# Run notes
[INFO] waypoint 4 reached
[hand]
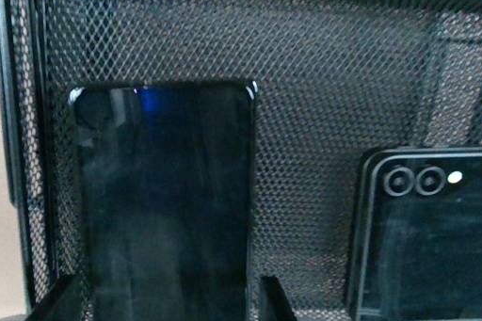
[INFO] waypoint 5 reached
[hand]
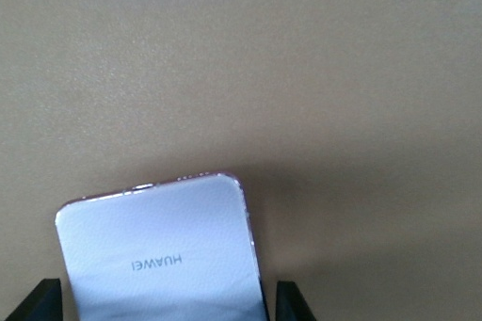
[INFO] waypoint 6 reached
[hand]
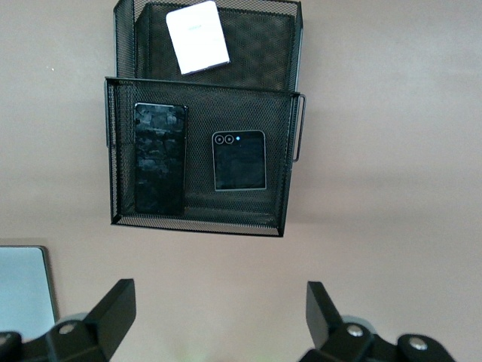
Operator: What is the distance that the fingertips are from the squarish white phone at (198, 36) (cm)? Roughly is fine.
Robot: 41
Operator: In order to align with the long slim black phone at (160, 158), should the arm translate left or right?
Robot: left
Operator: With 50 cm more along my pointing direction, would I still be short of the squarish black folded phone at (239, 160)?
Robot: No.
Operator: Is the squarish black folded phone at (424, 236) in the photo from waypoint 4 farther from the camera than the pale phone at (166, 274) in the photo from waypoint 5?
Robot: Yes.
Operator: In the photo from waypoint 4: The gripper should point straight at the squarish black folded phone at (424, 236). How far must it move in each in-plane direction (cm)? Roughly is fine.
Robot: right 11, up 3
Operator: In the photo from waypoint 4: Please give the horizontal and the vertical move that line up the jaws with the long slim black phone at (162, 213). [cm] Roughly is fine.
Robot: left 0, up 4
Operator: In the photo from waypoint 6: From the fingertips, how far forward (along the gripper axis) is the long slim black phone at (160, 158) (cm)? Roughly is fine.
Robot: 26
